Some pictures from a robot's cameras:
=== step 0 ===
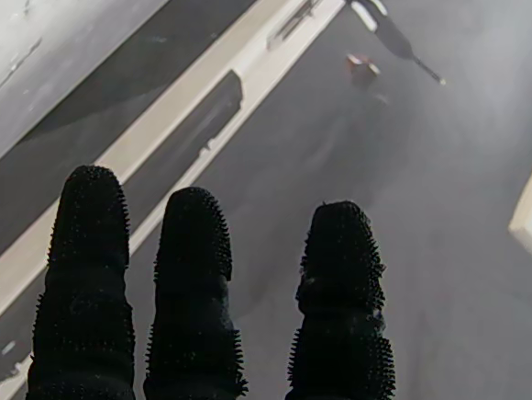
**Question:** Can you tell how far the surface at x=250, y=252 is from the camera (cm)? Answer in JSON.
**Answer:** {"estimate_cm": 61.8}

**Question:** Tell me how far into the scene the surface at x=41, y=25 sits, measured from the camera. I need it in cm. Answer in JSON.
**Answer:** {"estimate_cm": 35.9}

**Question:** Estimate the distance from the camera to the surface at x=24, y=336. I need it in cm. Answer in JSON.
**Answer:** {"estimate_cm": 46.9}

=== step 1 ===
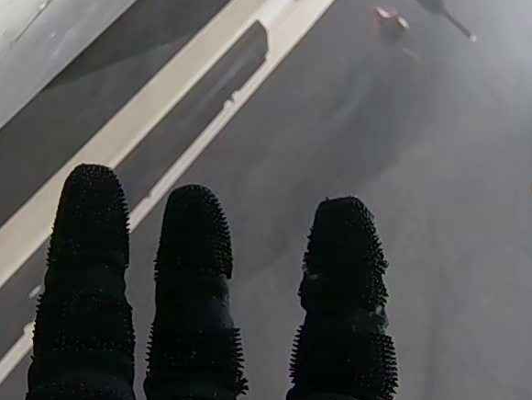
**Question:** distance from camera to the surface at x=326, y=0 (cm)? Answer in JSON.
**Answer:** {"estimate_cm": 72.0}

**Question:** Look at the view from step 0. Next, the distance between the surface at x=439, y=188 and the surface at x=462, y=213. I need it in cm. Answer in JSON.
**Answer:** {"estimate_cm": 5.3}

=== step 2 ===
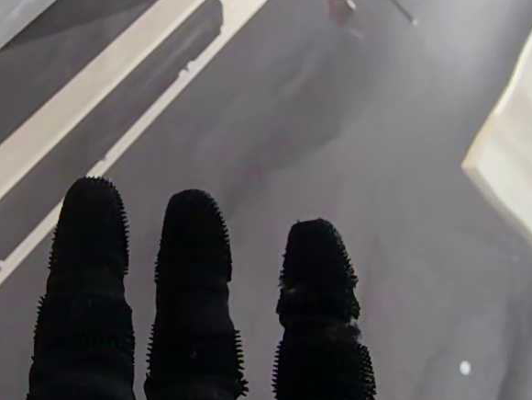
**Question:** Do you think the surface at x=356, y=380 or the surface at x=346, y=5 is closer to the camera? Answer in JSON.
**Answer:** {"estimate": "surface at x=356, y=380"}

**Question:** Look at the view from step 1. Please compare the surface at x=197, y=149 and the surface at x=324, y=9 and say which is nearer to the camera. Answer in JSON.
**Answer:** {"estimate": "surface at x=197, y=149"}

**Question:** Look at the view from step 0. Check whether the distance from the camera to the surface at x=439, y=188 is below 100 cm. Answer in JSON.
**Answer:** {"estimate": true}

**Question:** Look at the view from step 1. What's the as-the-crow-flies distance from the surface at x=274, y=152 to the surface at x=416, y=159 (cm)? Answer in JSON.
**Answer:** {"estimate_cm": 22.5}

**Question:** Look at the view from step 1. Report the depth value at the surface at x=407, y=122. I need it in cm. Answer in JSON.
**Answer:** {"estimate_cm": 75.1}

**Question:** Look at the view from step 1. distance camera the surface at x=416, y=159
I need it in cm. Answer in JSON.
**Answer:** {"estimate_cm": 74.5}

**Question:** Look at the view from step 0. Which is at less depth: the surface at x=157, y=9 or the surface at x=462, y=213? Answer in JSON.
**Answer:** {"estimate": "surface at x=157, y=9"}

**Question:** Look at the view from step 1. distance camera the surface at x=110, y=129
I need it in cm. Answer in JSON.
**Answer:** {"estimate_cm": 53.5}

